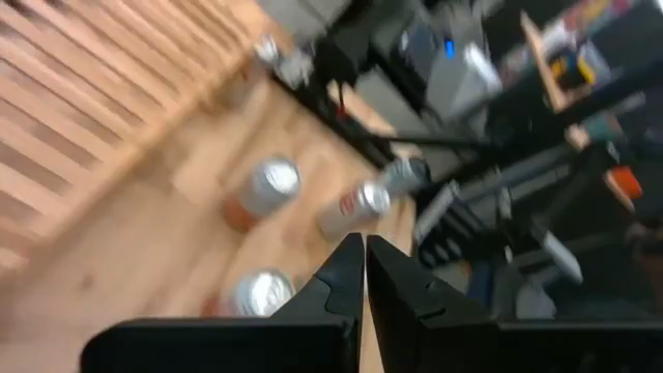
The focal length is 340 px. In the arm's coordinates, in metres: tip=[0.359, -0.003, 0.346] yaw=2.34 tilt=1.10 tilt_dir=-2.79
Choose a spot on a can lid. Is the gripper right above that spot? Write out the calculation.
Can lid: pixel (376, 195)
Going straight down, the gripper lands at: (131, 362)
Error right in the image ~ 0.248 m
Error up in the image ~ 0.239 m
Image right, in the arm's axes = (cos(yaw), sin(yaw)) = (cos(2.34), sin(2.34)) = (-0.696, 0.718)
Image up, in the arm's axes = (-sin(yaw), cos(yaw)) = (-0.718, -0.696)
Move = error right * image right + error up * image up = 0.248 * (-0.696, 0.718) + 0.239 * (-0.718, -0.696) = (-0.344, 0.012) m
Goal = tip + move = (0.359, -0.003) + (-0.344, 0.012) = (0.015, 0.009) m
Length of the move = sqrt((-0.344)**2 + 0.012**2) = 0.344 m
Lined up (within 0.02 m)? 0.344 >= 0.02, so no
